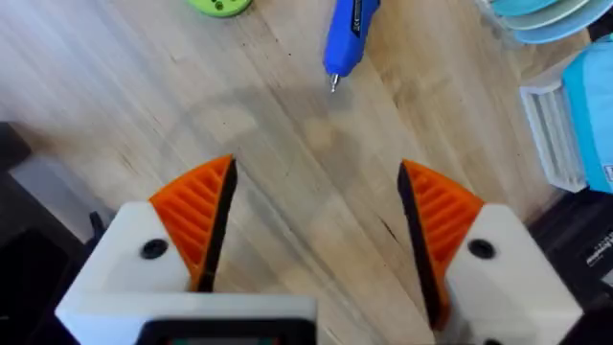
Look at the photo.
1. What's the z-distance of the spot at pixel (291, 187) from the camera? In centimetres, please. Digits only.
49.5
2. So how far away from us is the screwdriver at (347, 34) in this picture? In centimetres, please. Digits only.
41.5
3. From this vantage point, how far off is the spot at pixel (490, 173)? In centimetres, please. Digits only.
56.0
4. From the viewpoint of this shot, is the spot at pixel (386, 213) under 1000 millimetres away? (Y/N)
Y
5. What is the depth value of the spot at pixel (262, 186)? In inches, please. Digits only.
19.1
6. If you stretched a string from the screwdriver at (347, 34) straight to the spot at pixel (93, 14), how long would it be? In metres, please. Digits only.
0.288
